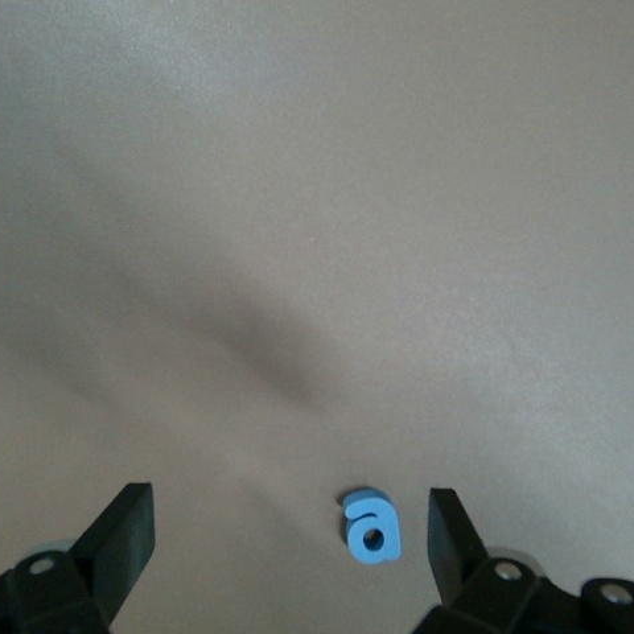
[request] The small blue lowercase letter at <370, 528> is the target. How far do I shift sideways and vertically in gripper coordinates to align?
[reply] 31 mm to the right / 36 mm down
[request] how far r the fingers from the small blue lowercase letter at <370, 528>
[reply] 78 mm
